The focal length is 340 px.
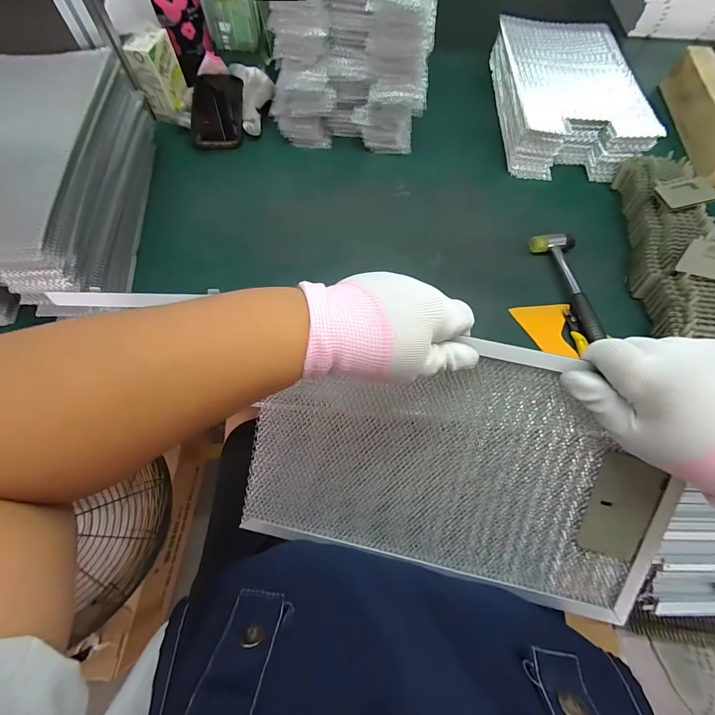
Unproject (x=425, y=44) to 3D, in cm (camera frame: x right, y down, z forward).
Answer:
(8.9, -40.6, 44.7)

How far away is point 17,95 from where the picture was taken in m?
0.52

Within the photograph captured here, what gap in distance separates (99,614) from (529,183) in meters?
1.05

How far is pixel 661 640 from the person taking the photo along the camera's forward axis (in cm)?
58.9

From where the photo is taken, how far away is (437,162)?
579mm

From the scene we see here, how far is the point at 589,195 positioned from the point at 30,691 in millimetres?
774

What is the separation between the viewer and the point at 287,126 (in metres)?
0.56

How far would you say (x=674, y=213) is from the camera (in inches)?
19.25

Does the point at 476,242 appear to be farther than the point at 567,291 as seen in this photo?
Yes

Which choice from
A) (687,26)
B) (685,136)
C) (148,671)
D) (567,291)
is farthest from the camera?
(687,26)

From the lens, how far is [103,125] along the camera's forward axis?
441mm

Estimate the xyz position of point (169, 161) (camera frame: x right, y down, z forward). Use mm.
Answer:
(-298, -310, 545)

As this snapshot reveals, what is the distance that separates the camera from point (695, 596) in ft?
1.51

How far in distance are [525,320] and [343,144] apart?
42.4cm

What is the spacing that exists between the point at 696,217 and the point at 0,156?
101.3 cm

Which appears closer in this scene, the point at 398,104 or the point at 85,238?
the point at 85,238

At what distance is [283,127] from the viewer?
1.853 feet

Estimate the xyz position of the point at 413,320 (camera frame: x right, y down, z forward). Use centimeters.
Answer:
(3.5, -2.4, 21.7)

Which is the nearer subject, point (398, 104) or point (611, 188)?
point (398, 104)

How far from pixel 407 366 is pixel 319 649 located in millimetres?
160

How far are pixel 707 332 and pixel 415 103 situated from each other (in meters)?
0.48

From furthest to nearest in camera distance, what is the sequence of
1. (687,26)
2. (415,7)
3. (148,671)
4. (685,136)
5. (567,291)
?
(687,26), (685,136), (567,291), (415,7), (148,671)

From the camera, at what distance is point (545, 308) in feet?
1.54
